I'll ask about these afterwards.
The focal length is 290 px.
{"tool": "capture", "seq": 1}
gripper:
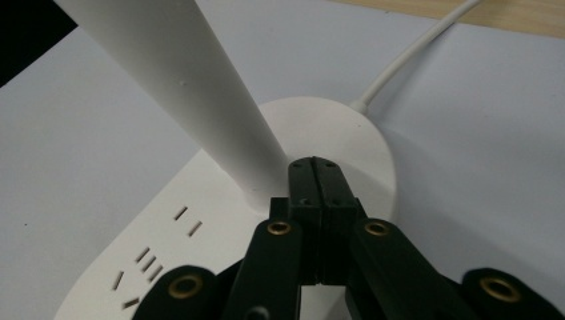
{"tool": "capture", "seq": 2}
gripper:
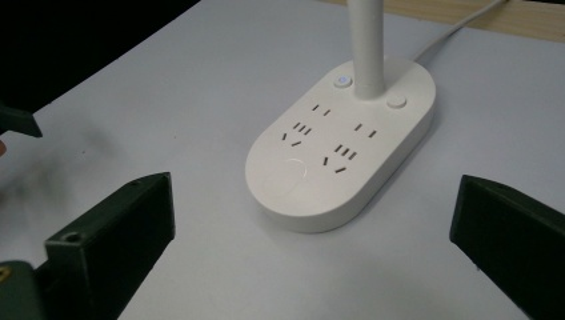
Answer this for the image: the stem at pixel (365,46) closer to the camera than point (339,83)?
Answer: Yep
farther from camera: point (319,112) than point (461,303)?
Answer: Yep
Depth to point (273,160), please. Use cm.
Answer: 22.5
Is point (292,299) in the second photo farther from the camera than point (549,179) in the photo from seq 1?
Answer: Yep
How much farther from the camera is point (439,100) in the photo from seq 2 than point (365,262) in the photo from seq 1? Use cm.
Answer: 19.0
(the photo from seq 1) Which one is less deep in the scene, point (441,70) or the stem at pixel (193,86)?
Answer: stem at pixel (193,86)
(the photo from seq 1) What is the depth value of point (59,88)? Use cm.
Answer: 32.0
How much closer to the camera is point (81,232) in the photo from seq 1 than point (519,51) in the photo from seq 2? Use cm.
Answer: 6.6
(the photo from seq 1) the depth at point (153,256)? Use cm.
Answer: 12.6
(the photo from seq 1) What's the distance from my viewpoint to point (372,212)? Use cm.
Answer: 10.5
